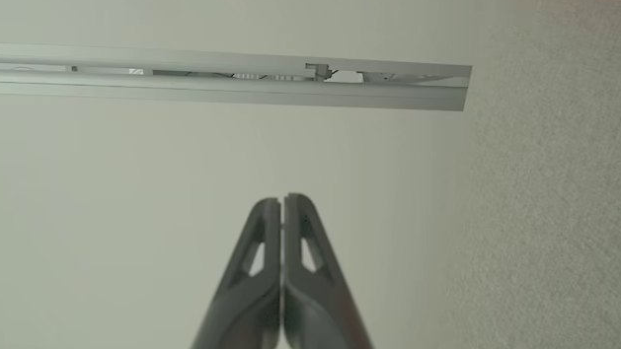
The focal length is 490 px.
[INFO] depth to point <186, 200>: 819 mm
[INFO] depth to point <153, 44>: 726 mm
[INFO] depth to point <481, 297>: 358 mm
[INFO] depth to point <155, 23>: 712 mm
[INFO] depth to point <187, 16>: 708 mm
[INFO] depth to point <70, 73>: 743 mm
